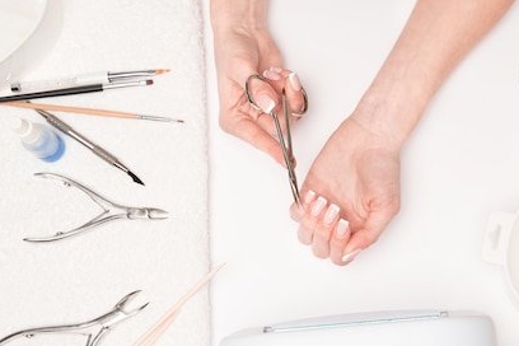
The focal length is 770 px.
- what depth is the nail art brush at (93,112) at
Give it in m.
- approximately 0.651 metres
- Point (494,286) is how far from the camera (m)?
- approximately 0.633 metres
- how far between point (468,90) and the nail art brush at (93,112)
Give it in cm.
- approximately 32.0 centimetres
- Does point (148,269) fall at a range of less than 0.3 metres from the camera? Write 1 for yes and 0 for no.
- 0
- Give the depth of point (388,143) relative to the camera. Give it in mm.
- approximately 641 millimetres
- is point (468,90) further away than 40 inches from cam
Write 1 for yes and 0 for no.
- 0
